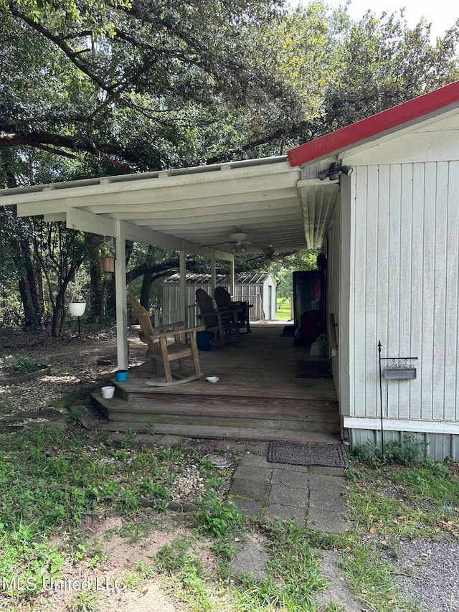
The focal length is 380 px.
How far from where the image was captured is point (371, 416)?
301cm

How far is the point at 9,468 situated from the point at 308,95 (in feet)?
24.2

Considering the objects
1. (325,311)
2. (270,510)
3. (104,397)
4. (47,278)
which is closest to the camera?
(270,510)

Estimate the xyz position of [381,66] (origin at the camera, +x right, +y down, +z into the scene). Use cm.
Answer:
(323, -508, 799)

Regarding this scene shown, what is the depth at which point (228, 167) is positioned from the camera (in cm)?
314

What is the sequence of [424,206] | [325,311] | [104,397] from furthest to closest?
[325,311] → [104,397] → [424,206]

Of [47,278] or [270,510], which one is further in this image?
[47,278]

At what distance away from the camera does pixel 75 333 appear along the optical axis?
412 inches

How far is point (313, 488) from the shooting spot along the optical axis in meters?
2.57

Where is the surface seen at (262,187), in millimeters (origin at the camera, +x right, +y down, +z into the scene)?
(287, -1017, 3236)

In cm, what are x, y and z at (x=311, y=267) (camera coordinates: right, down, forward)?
(381, -176, 1748)

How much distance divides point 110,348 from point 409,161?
7.80 meters

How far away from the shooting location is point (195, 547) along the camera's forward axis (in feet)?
6.50

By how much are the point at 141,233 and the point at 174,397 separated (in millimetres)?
2357

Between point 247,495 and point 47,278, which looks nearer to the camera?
point 247,495

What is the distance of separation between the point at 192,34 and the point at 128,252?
26.3 ft

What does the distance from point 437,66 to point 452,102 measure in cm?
701

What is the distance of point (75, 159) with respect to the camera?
8844 millimetres

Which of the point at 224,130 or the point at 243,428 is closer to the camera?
the point at 243,428

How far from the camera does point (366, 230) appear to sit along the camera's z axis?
116 inches

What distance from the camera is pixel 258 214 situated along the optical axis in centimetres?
448

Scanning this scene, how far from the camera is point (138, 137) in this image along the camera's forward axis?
801 cm

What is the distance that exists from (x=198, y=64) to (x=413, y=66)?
4681 mm
